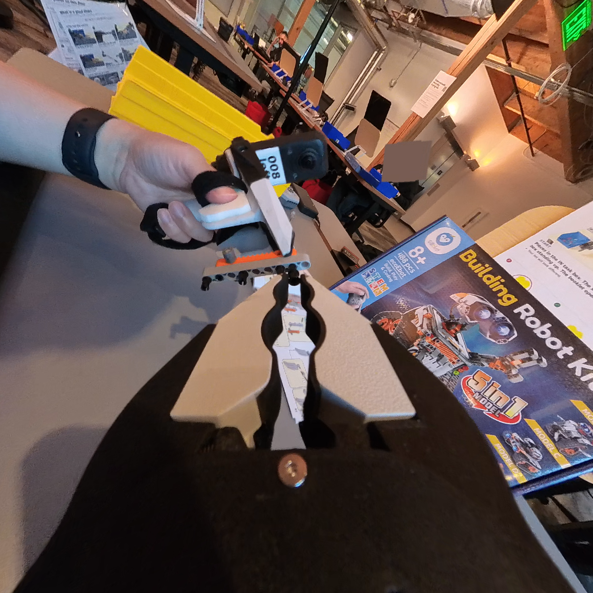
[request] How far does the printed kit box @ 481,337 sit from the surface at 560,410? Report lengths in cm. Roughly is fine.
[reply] 10 cm.
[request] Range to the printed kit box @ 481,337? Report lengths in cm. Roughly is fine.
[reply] 31 cm.
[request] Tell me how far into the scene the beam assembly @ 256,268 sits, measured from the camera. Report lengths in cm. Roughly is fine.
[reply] 16 cm.
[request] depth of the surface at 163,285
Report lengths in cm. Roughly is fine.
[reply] 27 cm.
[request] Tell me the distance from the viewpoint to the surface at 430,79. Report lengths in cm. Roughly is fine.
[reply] 499 cm.
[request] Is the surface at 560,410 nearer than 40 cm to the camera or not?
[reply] Yes.
